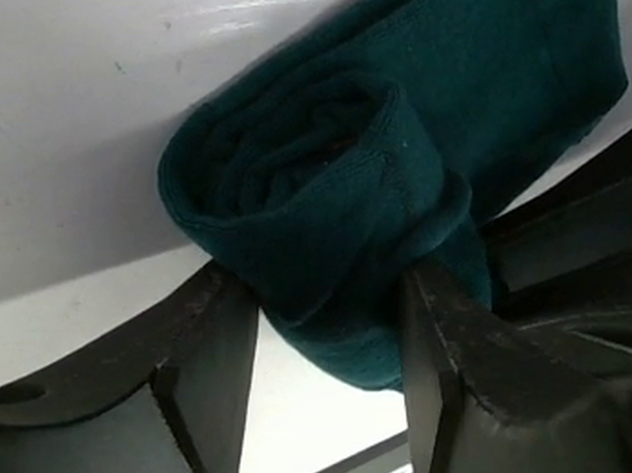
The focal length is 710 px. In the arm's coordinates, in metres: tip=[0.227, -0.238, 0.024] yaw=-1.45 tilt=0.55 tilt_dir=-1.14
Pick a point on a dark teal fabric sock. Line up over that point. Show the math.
Dark teal fabric sock: pixel (361, 151)
Spot straight below the gripper: (325, 253)
Offset right in the image: about 0.007 m
Offset up in the image: about 0.026 m
Image right, in the arm's axes = (cos(yaw), sin(yaw)) = (cos(-1.45), sin(-1.45)) = (0.121, -0.993)
Image up, in the arm's axes = (-sin(yaw), cos(yaw)) = (0.993, 0.121)
Move = offset right * image right + offset up * image up = 0.007 * (0.121, -0.993) + 0.026 * (0.993, 0.121) = (0.027, -0.004) m
New position = tip + move = (0.227, -0.238) + (0.027, -0.004) = (0.254, -0.242) m
Distance to move = sqrt(0.027^2 + (-0.004)^2) = 0.027 m
Lined up already (within 0.02 m)? 0.027 >= 0.02, so no
